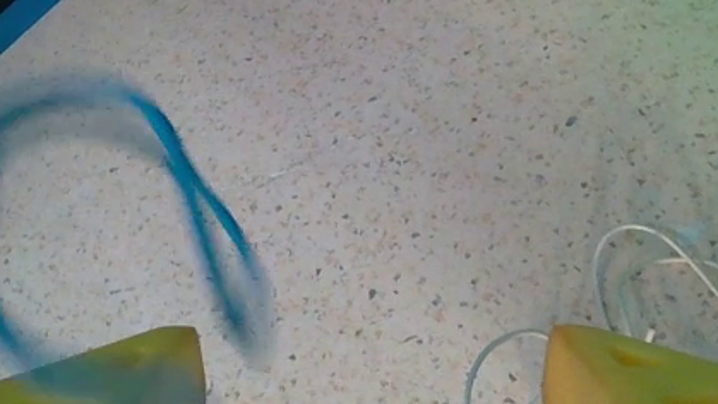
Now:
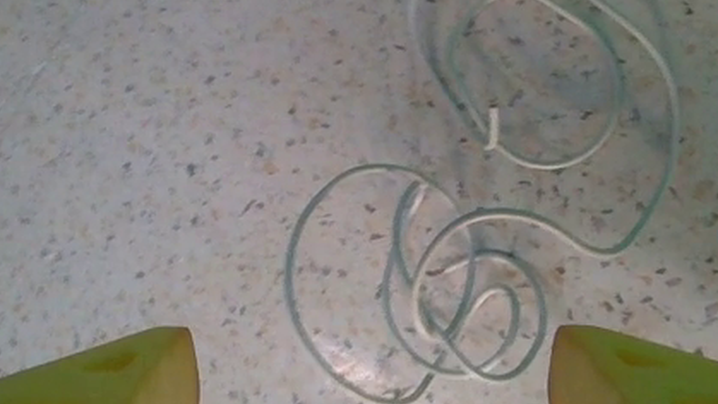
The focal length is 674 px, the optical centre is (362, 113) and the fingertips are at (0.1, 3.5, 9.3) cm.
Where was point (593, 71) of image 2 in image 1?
out of view
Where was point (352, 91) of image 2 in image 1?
[527, 285]
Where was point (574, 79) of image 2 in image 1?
[709, 342]
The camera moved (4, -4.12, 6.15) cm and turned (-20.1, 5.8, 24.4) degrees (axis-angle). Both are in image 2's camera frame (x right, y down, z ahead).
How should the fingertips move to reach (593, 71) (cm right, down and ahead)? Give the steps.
Match in image 1: out of view, so can't triangulate
Estimated depth ≈ 15.7 cm
Right of the camera = (x - centre x) * depth / focal length = (593 - 362) * 15.7 / 674 = 5.4 cm
Down from the camera = (y - centre y) * depth / focal length = (71 - 113) * 15.7 / 674 = -1.0 cm
Offset = (right, down, depth) - fingertips = (5.4, -1.0, 15.7) - (0.1, 3.5, 9.3) = (5.3, -4.5, 6.4) cm
If I closed now, would that point be between the fingertips? no
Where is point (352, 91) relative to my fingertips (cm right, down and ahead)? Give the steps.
Match in image 1: (527, 285)
Lens distortion: small
Without the rotation = (527, 285) rotated by (20.1, -5.8, -24.4) degrees = (461, -16)
Disparity in x = 461 - 352 = 109 px
Pixels from centre = 461 - 362 = 99 px
Depth = (focal length * move right - pixels from centre * move ahead) / disparity = (674 * 4 - 99 * 6.15) / 109 = (2696 - 608.85) / 109 = 2087.15 / 109 = 19.1 cm
Right of the camera = (x - centre x) * depth / focal length = (352 - 362) * 19.1 / 674 = -0.3 cm
Down from the camera = (y - centre y) * depth / focal length = (91 - 113) * 19.1 / 674 = -0.6 cm
Offset = (right, down, depth) - fingertips = (-0.3, -0.6, 19.1) - (0.1, 3.5, 9.3) = (-0.4, -4.1, 9.8) cm
If I closed now, would that point be between the fingertips? no
